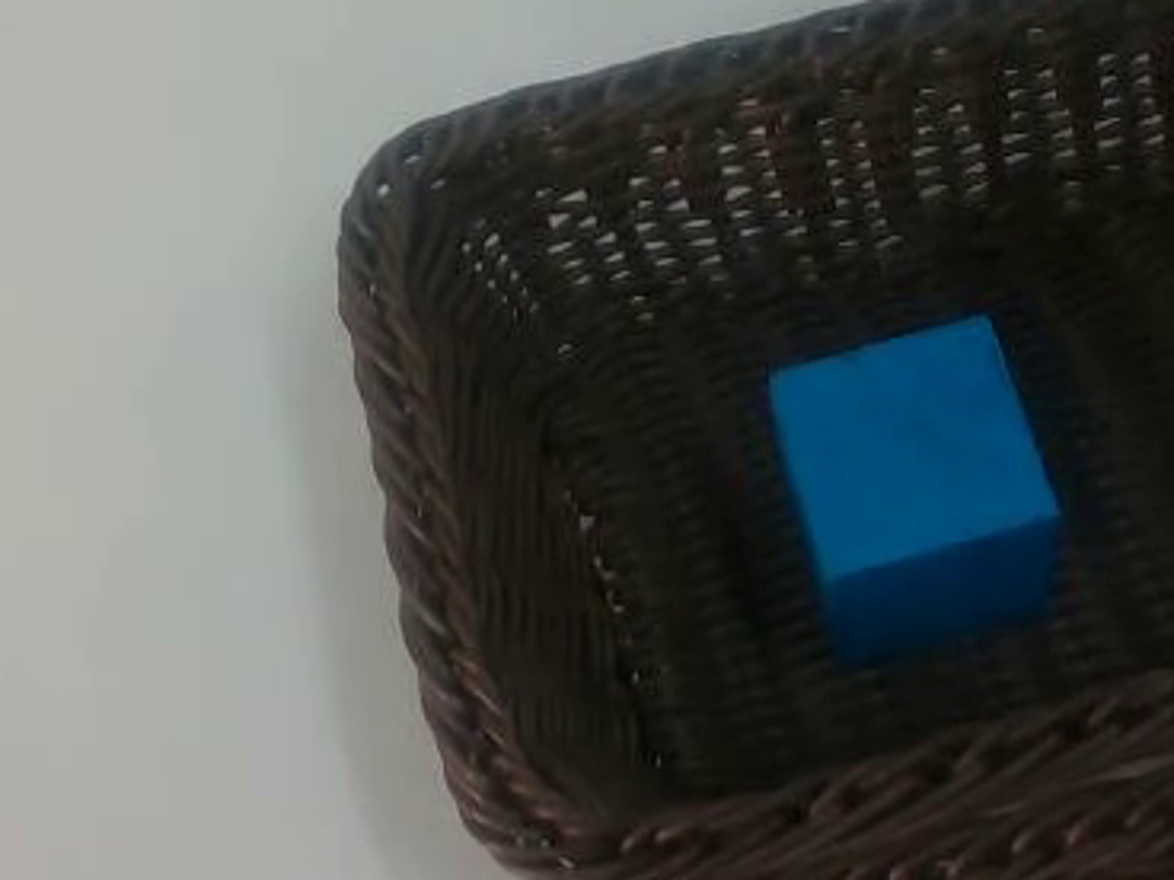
What's the range from the camera to the blue cube?
a) 396 mm b) 615 mm
a)
Can the hand, opened 60 mm, get around the blue cube?
a) No b) Yes
b)
